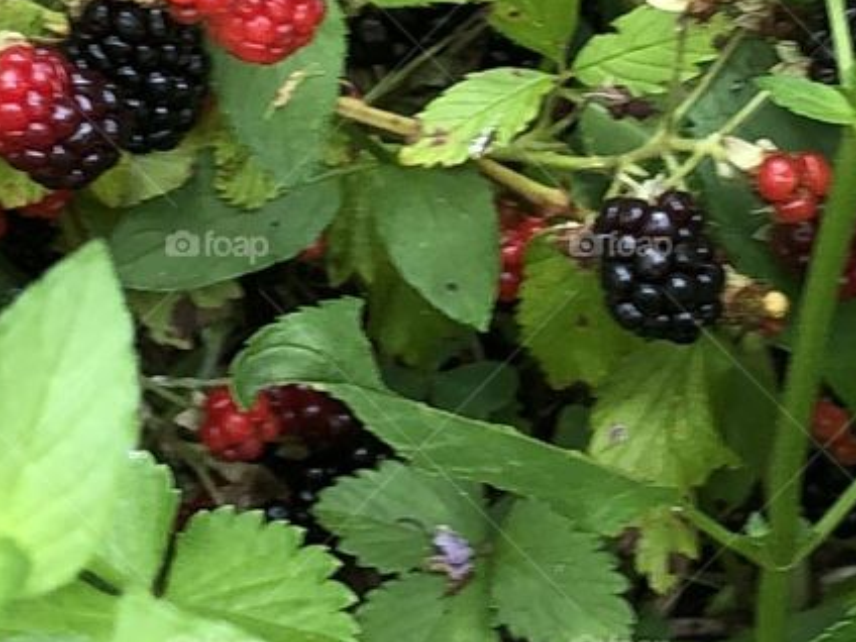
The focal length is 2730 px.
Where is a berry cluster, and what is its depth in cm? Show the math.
Location: (659, 267)
Edges: (630, 196), (689, 342)
Size in the image = √((689 − 630)² + (342 − 196)²) = 157 px
Physical size ≈ 1.8 cm
Distance = focal length × physical size ÷ size in the image = 2730 × 1.8 ÷ 157 = 31.3 cm
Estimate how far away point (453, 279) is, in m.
0.334
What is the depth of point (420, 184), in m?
0.341
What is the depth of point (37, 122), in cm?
31.0
